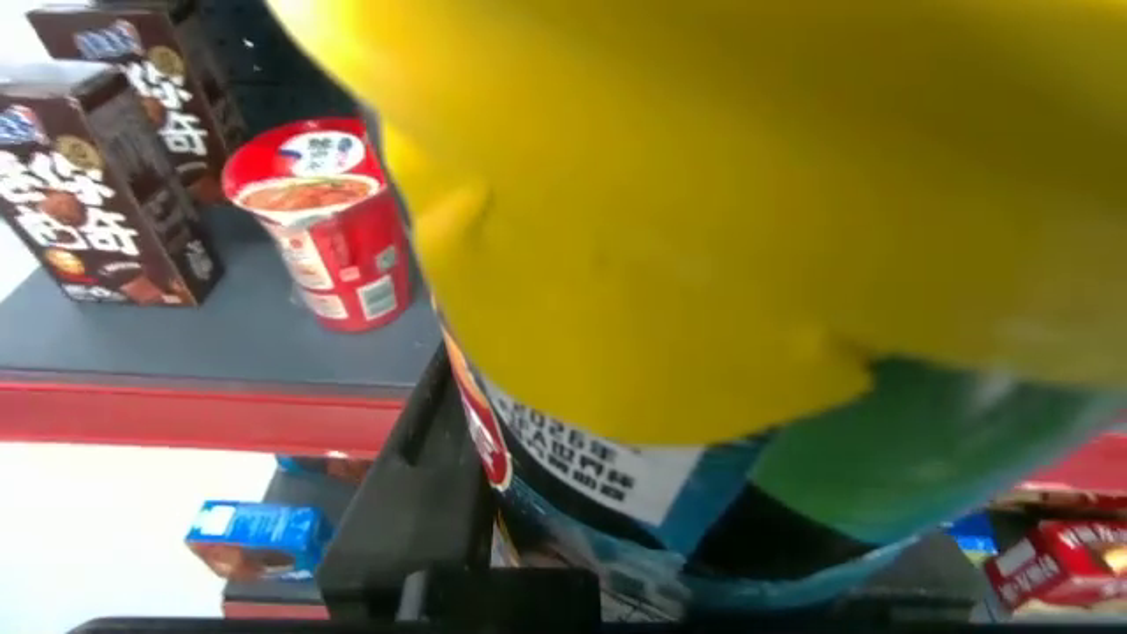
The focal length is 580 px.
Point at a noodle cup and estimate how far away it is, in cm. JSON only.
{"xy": [303, 175], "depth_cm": 30.8}
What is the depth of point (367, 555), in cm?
6.6
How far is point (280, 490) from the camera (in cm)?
70.3
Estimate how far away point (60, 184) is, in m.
0.311
